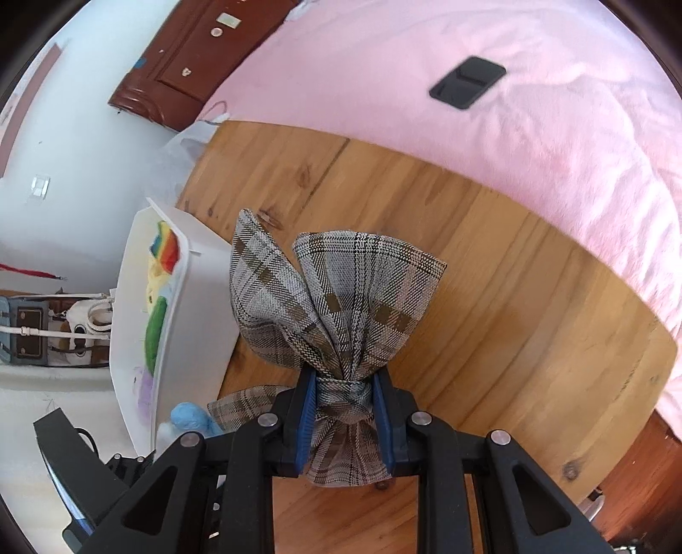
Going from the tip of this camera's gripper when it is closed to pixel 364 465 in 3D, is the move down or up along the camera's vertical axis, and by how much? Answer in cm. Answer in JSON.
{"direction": "down", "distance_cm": 4.6}

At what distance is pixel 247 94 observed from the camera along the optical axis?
0.53 meters

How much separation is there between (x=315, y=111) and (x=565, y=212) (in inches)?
17.42

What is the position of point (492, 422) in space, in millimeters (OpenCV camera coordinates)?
(93, 77, 136)

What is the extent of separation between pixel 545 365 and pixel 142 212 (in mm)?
464

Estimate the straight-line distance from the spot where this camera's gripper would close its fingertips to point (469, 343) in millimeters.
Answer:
80

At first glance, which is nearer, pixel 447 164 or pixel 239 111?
pixel 447 164

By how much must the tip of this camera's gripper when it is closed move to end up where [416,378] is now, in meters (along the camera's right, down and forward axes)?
(0.046, 0.015, 0.035)

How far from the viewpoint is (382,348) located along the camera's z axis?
4.19 inches

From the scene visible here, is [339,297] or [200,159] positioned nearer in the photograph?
[339,297]

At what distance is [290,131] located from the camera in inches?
9.77

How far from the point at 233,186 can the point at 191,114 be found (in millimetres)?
697

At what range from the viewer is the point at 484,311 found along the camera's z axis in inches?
5.80

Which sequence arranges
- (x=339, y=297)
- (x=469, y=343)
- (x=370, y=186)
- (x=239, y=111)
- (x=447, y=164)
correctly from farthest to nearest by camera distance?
(x=239, y=111) → (x=447, y=164) → (x=370, y=186) → (x=469, y=343) → (x=339, y=297)

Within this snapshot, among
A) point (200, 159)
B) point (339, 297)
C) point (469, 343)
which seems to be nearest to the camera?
point (339, 297)

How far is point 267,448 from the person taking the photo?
2.66 inches

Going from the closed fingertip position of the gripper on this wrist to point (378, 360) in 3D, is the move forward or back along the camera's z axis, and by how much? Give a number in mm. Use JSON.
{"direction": "back", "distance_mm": 23}

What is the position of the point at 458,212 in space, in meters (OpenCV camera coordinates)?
(0.075, -0.058, 0.158)

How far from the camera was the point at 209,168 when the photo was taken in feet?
1.10

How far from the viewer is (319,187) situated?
0.22 meters

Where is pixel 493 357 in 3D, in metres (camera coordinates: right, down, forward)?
(0.091, 0.035, 0.141)

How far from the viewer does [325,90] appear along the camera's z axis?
40.1cm

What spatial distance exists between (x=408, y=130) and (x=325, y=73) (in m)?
0.29

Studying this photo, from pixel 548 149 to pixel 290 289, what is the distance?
1.160 ft

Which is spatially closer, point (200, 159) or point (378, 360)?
point (378, 360)

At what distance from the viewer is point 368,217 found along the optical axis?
19.1cm

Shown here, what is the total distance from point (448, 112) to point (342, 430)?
401 mm
